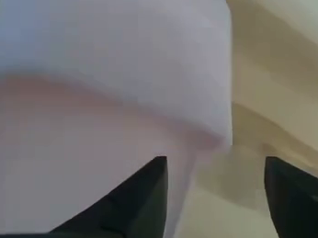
How much space is there between your fingertips and the pink slide @ (x=105, y=74), in cm?
~7.7 cm

